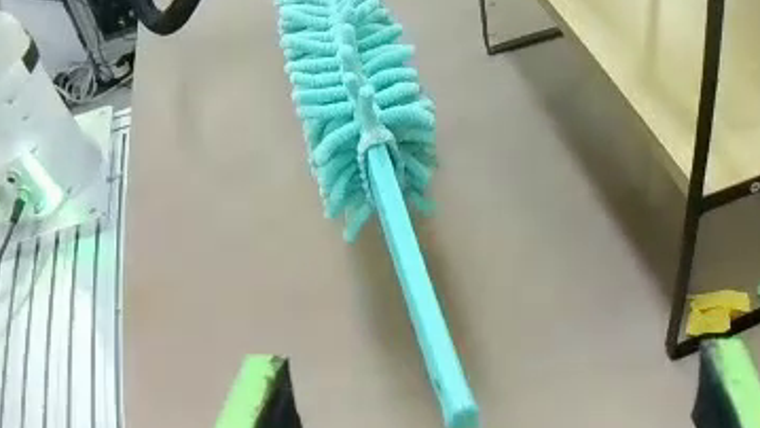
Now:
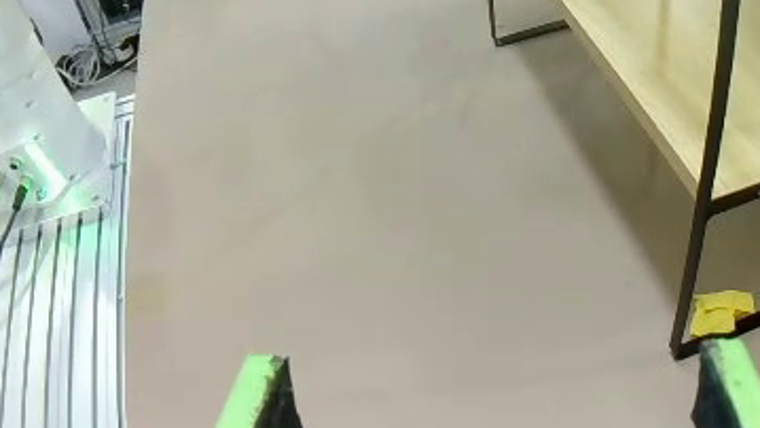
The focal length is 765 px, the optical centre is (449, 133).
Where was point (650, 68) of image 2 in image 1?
[641, 69]
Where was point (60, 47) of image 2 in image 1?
[57, 64]
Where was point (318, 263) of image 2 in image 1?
[315, 270]
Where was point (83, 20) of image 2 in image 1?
[79, 37]
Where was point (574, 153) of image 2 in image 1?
[568, 158]
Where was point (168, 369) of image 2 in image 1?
[166, 376]
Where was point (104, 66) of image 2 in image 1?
[101, 83]
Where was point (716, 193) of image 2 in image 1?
[708, 190]
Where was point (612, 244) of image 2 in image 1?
[607, 247]
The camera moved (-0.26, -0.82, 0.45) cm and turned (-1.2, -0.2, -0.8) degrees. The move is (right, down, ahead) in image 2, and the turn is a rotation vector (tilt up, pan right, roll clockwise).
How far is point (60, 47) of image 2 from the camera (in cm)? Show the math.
Same point in image 1: (57, 64)
Lens distortion: too large to triangulate
Estimated depth: about 236.7 cm
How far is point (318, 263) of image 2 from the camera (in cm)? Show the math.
Same point in image 1: (315, 270)
Lens distortion: small
With the camera's turn undone = (315, 270) rotated by (1.2, 0.2, 0.8) degrees = (316, 252)
Disparity in y = 252 - 263 = -11 px
Pixels from centre = 252 - 133 = 119 px
Depth = (focal length * move down - pixels from centre * move ahead) / disparity = (765 * (-0.82) - 119 * 0.45) / (-11) = (-627.3 - 53.55) / (-11) = -680.85 / (-11) = 61.9 cm
